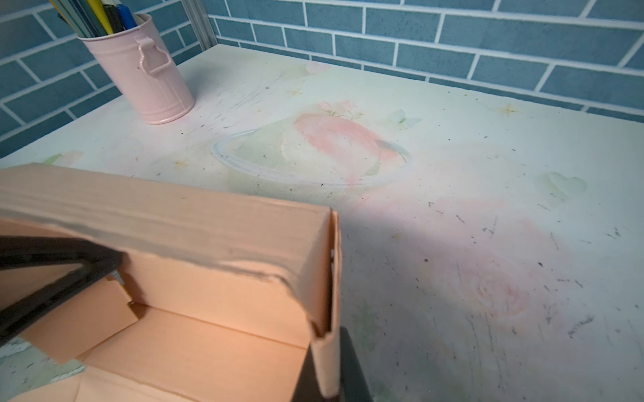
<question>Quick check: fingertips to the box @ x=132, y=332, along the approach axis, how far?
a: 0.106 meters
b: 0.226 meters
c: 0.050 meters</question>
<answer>c</answer>
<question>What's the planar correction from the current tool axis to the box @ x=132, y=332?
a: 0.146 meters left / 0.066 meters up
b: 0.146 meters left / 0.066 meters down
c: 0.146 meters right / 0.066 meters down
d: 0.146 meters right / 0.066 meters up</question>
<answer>b</answer>
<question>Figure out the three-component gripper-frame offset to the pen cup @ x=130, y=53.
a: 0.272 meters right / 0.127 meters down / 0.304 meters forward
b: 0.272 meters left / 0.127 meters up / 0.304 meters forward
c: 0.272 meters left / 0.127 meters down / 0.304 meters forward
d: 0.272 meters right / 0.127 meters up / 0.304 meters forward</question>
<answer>b</answer>
